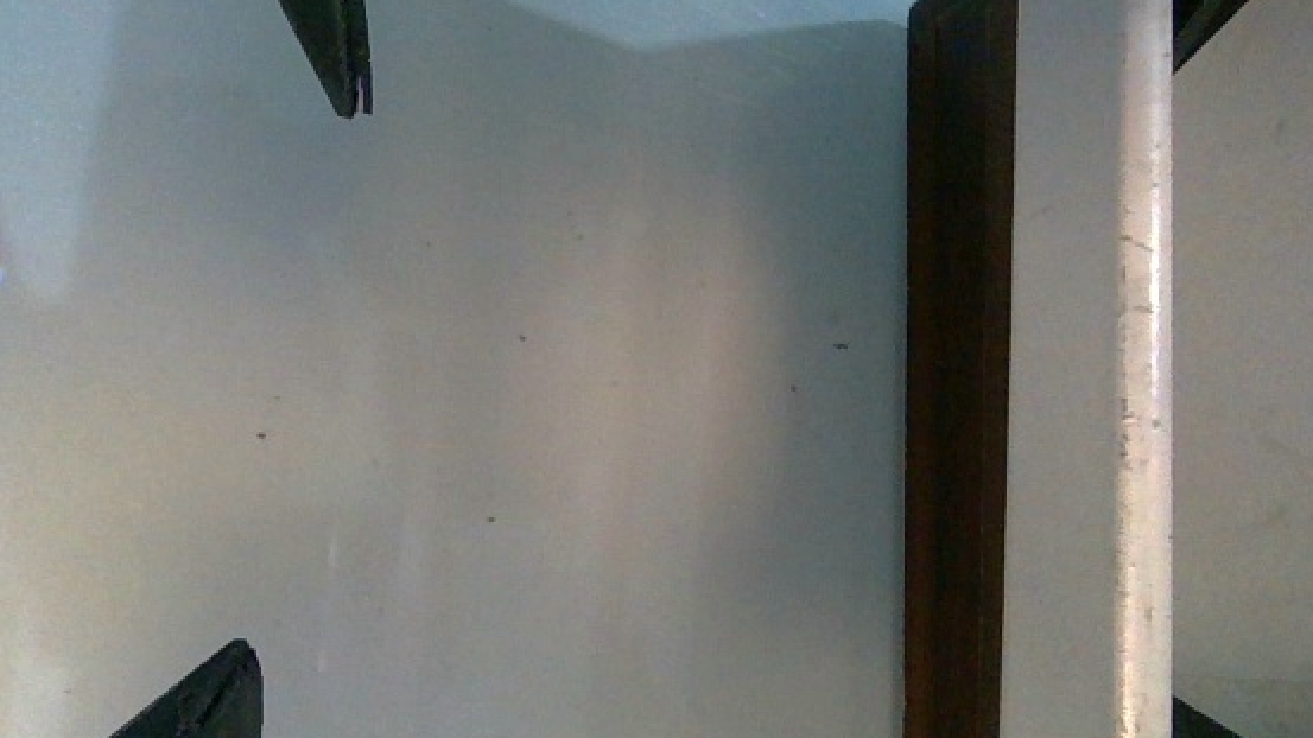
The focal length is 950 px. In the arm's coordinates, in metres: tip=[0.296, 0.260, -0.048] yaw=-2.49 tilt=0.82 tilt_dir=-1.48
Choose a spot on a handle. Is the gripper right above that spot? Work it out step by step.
Handle: at (1079, 475)
Where the gripper would land: (310, 627)
Error right in the picture ≈ 0.019 m
Error up in the picture ≈ 0.018 m
Picture right, in the arm's axes = (cos(yaw), sin(yaw)) = (cos(-2.49), sin(-2.49)) = (-0.795, -0.606)
Picture up, in the arm's axes = (-sin(yaw), cos(yaw)) = (0.606, -0.795)
Move = error right × picture right + error up × picture up = 0.019 × (-0.795, -0.606) + 0.018 × (0.606, -0.795) = (-0.004, -0.026) m
Target = tip + move = (0.296, 0.260) + (-0.004, -0.026) = (0.292, 0.234) m
Distance to move = √((-0.004)² + (-0.026)²) = 0.026 m
Lined up (within 0.02 m)? 0.026 ≥ 0.02, so no
